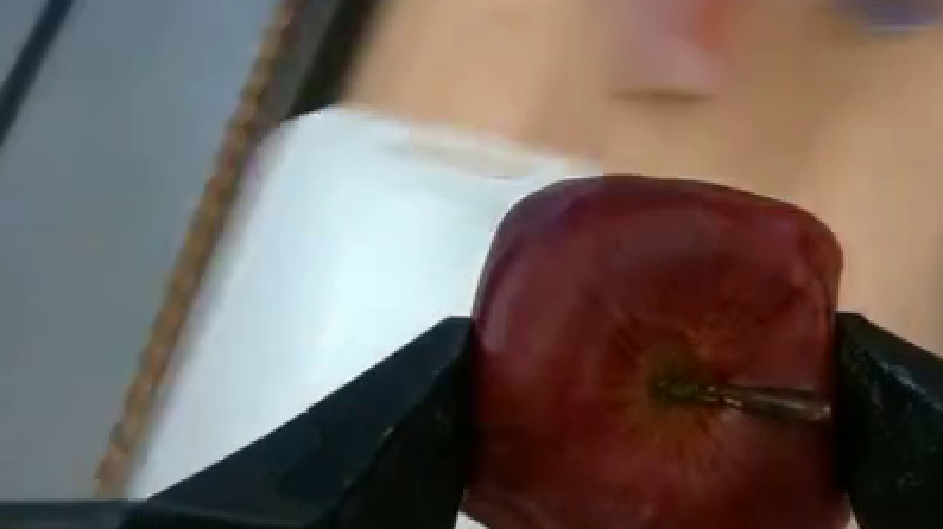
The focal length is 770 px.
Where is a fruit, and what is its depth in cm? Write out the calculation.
Position in the image: (652, 477)
Edges: (475, 370), (831, 387)
Size in pixels = sqrt((831 - 475)^2 + (387 - 370)^2) = 356 px
Real size ≈ 4.4 cm
Depth = focal length * real size / size in pixels = 770 * 4.4 / 356 = 9.5 cm
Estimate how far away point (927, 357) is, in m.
0.09
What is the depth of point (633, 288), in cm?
9.3
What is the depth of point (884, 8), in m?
0.36
